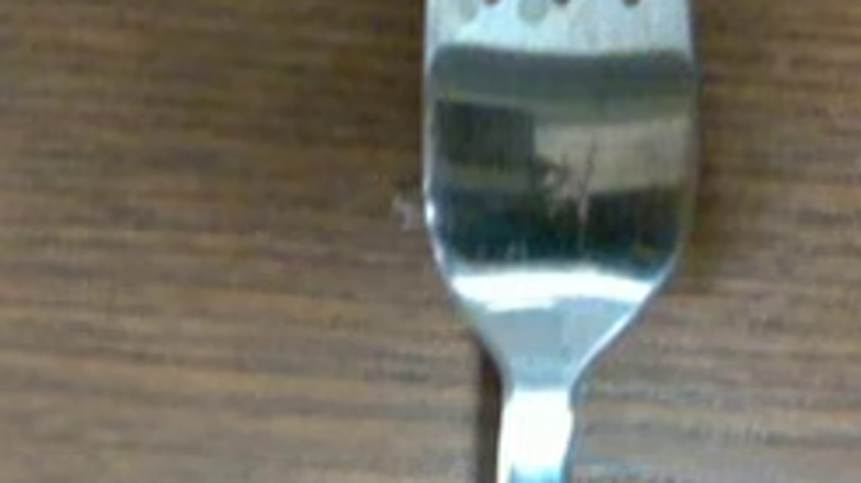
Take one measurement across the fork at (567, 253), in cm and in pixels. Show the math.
Real size ≈ 2.4 cm
Opposite edges: (435, 253), (677, 253)
Size in pixels = 677 - 435 = 242 px
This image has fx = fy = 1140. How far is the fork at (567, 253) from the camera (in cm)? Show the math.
Distance = focal length × real size / size in pixels = 1140 × 2.4 / 242 = 11.3 cm
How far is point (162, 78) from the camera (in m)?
0.123
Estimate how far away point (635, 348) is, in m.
0.127
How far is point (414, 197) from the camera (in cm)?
12.5
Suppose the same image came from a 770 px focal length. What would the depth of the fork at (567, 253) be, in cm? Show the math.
Distance = focal length × real size / size in pixels = 770 × 2.4 / 242 = 7.6 cm
